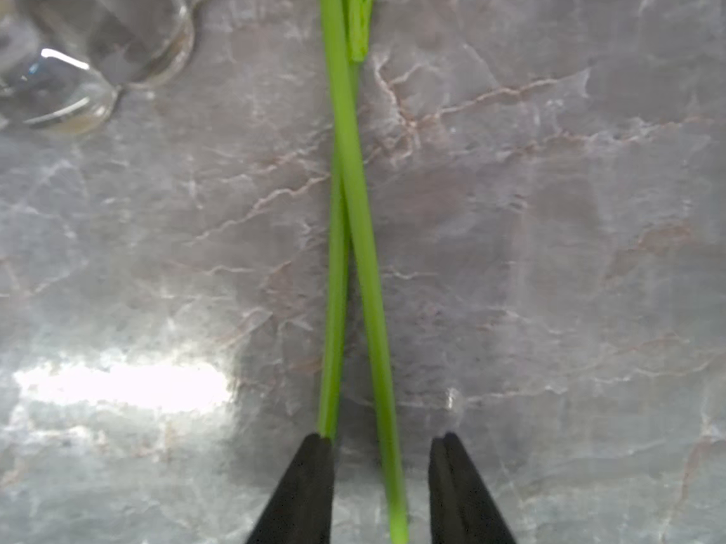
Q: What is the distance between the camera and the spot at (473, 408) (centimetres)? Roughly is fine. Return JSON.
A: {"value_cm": 11}
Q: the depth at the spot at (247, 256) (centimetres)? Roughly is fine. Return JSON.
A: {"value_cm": 10}
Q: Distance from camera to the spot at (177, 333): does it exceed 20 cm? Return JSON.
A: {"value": false}
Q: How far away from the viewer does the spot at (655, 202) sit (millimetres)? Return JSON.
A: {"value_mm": 102}
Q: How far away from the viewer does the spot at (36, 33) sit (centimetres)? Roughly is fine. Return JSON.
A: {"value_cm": 8}
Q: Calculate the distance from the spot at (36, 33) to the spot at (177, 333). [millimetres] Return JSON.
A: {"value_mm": 63}
